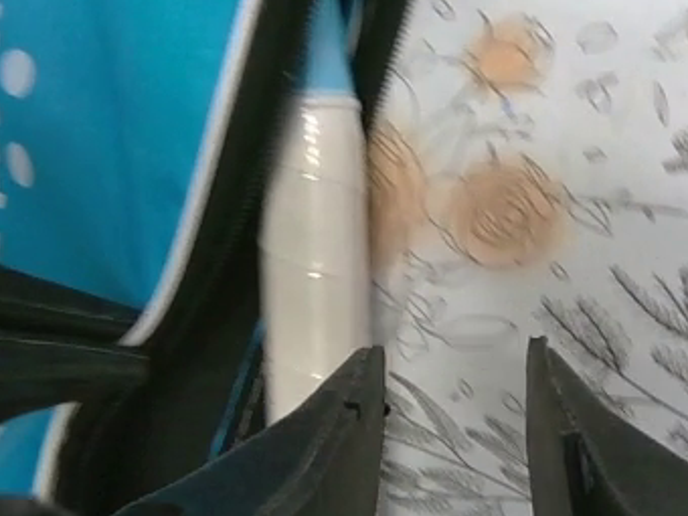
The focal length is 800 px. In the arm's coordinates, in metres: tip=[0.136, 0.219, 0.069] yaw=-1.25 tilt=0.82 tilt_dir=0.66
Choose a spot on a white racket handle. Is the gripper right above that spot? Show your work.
White racket handle: pixel (314, 268)
Spot straight below the gripper: (532, 318)
Error right in the image ~ -0.051 m
Error up in the image ~ 0.013 m
Image right, in the arm's axes = (cos(yaw), sin(yaw)) = (cos(-1.25), sin(-1.25)) = (0.315, -0.949)
Image up, in the arm's axes = (-sin(yaw), cos(yaw)) = (0.949, 0.315)
Move = error right * image right + error up * image up = -0.051 * (0.315, -0.949) + 0.013 * (0.949, 0.315) = (-0.004, 0.052) m
Goal = tip + move = (0.136, 0.219) + (-0.004, 0.052) = (0.132, 0.271) m
Distance to move = sqrt((-0.004)**2 + 0.052**2) = 0.052 m
Lined up (within 0.02 m)? 0.052 >= 0.02, so no
